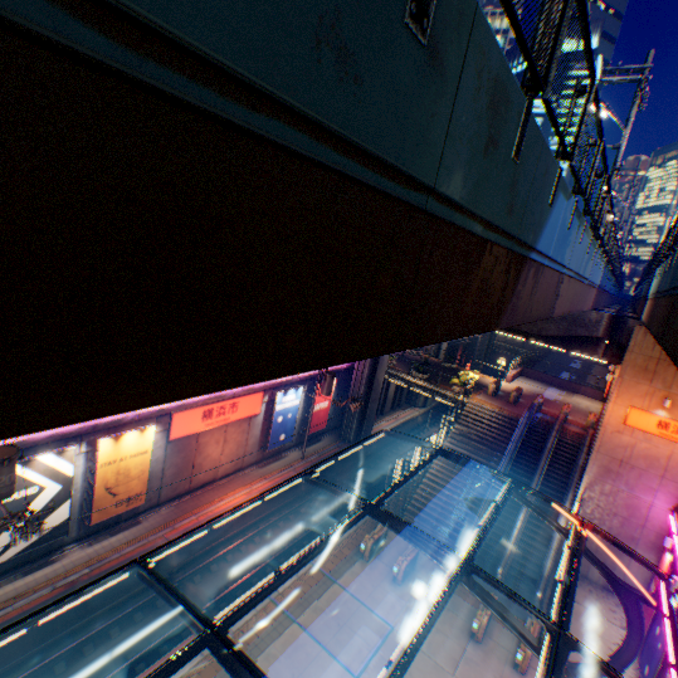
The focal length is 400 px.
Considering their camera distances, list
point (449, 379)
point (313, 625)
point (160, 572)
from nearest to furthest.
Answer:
point (160, 572)
point (313, 625)
point (449, 379)

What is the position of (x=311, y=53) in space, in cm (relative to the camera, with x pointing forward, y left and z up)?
(164, 12, 121)

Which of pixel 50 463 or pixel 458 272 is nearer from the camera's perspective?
pixel 458 272

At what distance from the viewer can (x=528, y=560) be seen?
24.1 m

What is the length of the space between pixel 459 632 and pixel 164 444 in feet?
55.7

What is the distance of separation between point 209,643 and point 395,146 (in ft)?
37.0

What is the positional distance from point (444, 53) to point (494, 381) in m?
34.9

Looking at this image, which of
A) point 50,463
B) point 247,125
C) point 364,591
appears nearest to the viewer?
point 247,125

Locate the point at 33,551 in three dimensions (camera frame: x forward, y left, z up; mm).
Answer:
(17830, 13312, -9198)

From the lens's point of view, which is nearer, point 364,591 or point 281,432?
point 364,591

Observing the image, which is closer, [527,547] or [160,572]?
[160,572]

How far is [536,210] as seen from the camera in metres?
5.67

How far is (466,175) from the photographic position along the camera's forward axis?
3.32 meters

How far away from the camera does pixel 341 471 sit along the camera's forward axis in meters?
32.9

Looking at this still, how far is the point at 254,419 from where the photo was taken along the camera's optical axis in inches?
1070

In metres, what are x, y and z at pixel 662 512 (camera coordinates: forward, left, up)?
(22.39, -17.20, -9.16)

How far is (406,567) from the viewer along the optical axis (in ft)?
70.5

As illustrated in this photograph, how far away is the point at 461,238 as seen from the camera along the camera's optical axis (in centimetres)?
374

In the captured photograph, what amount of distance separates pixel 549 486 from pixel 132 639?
24386 millimetres

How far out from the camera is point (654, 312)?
1244 cm

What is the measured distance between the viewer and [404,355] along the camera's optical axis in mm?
42354

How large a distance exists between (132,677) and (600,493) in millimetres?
24484

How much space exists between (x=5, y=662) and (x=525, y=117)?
22.9m
